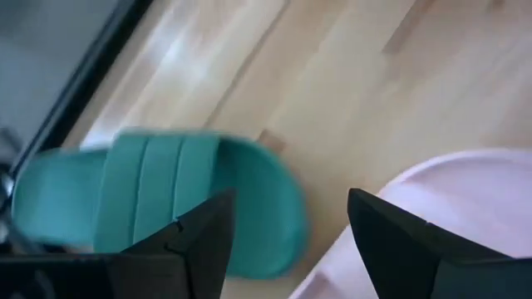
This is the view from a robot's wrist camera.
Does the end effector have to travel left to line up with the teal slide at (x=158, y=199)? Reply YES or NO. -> YES
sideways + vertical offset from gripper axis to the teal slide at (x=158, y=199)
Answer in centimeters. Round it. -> left by 8cm, down by 3cm
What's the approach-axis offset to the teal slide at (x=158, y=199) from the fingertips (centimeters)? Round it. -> about 5cm
